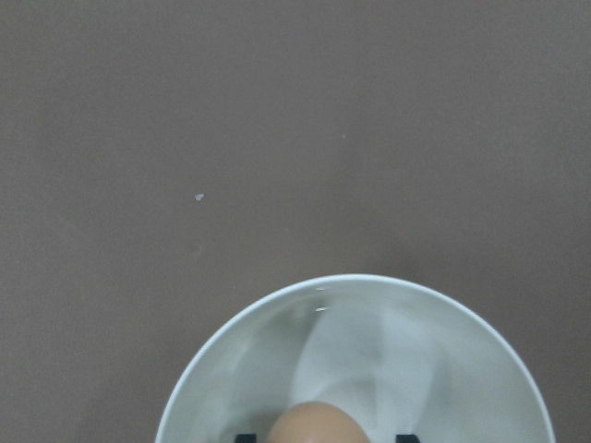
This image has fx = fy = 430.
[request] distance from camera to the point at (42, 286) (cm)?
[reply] Looks like 17.0 centimetres.
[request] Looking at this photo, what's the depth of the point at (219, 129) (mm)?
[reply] Somewhere near 176 millimetres.
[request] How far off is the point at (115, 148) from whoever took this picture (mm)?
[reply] Around 174 millimetres.
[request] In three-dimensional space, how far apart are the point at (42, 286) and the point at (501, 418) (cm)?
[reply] About 17.8 centimetres apart.
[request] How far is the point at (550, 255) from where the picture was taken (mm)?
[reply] I'd estimate 180 millimetres.
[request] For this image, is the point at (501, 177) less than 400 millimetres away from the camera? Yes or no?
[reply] yes
